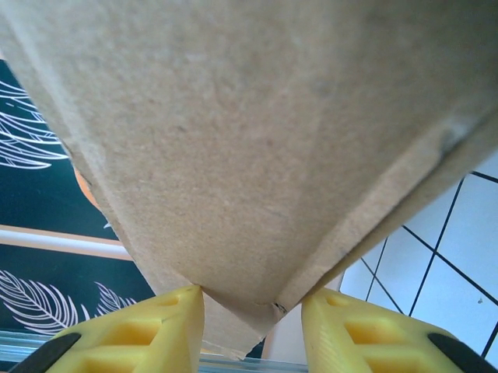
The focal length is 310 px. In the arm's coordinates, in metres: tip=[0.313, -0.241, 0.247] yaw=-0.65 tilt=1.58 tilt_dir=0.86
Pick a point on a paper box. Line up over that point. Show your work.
Paper box: pixel (249, 155)
Going straight down, the gripper lands at: (252, 300)
Offset right in the image ≈ 0.052 m
Offset up in the image ≈ -0.022 m (measured parallel to the ground, though from here the point appears above the landing spot)
Image right, in the arm's axes = (cos(yaw), sin(yaw)) = (cos(-0.65), sin(-0.65)) = (0.796, -0.605)
Image up, in the arm's axes = (-sin(yaw), cos(yaw)) = (0.605, 0.796)
Move = offset right · image right + offset up · image up = 0.052 · (0.796, -0.605) + (-0.022) · (0.605, 0.796) = (0.028, -0.049) m
Target = tip + move = (0.313, -0.241) + (0.028, -0.049) = (0.341, -0.290) m
Distance to move = √(0.028² + (-0.049)²) = 0.056 m
Lined up to begin with (within 0.02 m)? 0.056 ≥ 0.02, so no
